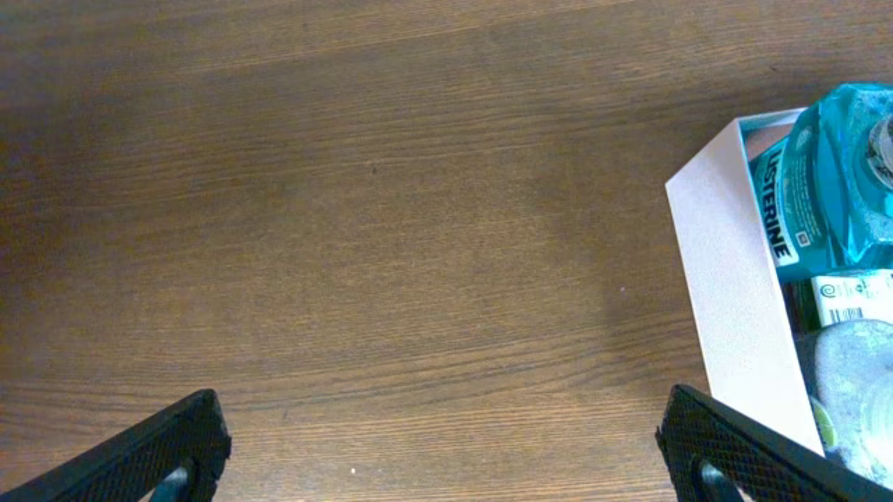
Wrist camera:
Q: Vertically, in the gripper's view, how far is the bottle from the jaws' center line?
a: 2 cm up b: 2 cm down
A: a
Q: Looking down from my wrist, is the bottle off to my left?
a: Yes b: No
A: b
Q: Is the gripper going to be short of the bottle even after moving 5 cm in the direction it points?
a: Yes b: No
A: a
